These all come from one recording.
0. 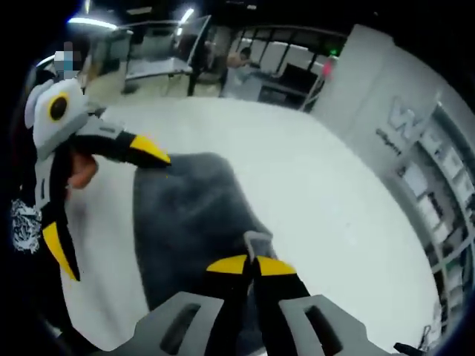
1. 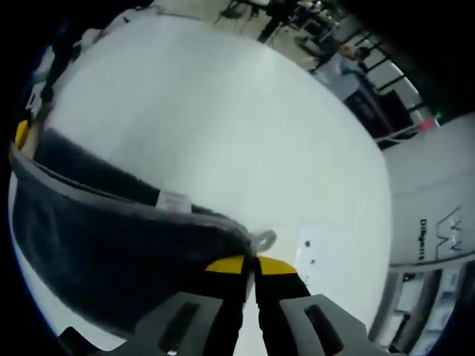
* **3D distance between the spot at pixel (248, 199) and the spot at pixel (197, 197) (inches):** 2.4
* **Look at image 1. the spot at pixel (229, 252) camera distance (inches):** 4.8
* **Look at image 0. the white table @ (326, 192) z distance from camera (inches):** 15.0
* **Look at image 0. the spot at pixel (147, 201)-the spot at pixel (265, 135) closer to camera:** spot at pixel (147, 201)
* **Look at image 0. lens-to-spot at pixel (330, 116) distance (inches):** 84.1
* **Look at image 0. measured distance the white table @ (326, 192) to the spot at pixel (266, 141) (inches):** 9.2
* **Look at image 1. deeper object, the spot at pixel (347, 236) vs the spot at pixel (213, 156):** spot at pixel (347, 236)
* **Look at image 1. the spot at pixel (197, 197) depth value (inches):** 6.4
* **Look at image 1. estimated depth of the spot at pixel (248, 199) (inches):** 7.4
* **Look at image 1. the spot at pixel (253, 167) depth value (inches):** 8.0
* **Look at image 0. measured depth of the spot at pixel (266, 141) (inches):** 18.4
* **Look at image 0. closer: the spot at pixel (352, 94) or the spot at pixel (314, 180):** spot at pixel (314, 180)
